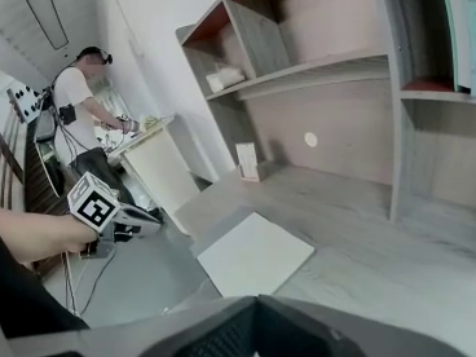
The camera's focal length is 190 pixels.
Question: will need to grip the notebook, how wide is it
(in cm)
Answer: 21.5 centimetres

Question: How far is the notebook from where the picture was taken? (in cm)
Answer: 46.2 centimetres

